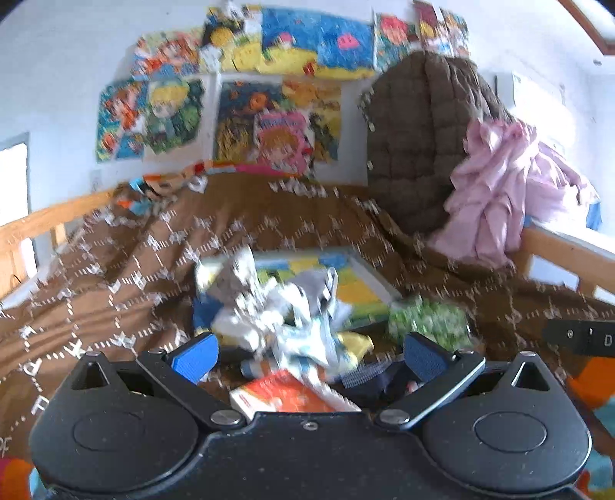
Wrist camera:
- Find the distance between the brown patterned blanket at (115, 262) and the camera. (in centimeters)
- 48.2cm
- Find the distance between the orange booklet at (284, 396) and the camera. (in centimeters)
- 28.6cm
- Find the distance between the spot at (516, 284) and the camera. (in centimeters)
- 42.8cm
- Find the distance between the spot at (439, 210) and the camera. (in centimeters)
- 78.7cm
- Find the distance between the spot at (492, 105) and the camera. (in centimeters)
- 77.2cm
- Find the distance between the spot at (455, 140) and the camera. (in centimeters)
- 69.2cm
